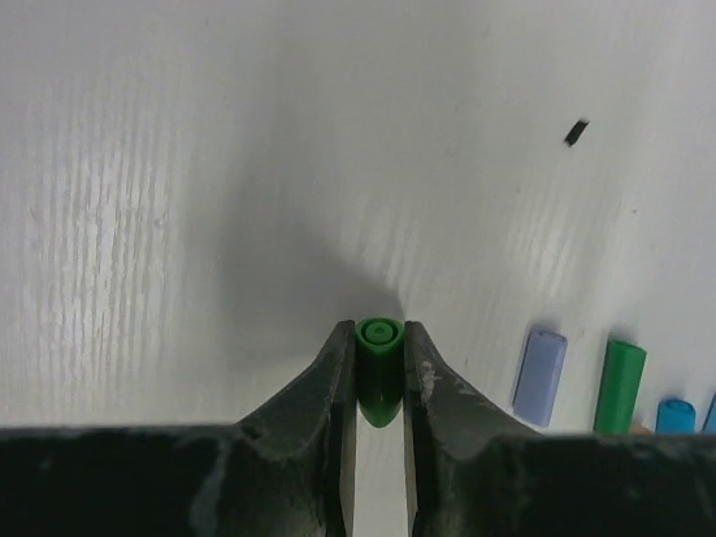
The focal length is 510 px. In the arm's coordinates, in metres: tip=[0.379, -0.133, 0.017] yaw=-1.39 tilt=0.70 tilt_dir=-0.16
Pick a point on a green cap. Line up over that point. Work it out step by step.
Green cap: pixel (380, 379)
Spot straight below the gripper: (376, 327)
Error right in the picture ~ -0.006 m
Error up in the picture ~ -0.004 m
Picture right, in the arm's axes = (cos(yaw), sin(yaw)) = (cos(-1.39), sin(-1.39)) = (0.180, -0.984)
Picture up, in the arm's axes = (-sin(yaw), cos(yaw)) = (0.984, 0.180)
Move = error right * picture right + error up * picture up = -0.006 * (0.180, -0.984) + (-0.004) * (0.984, 0.180) = (-0.005, 0.005) m
Goal = tip + move = (0.379, -0.133) + (-0.005, 0.005) = (0.374, -0.128) m
Distance to move = sqrt((-0.005)**2 + 0.005**2) = 0.007 m
Already lined up (within 0.02 m)? 0.007 < 0.02, so yes
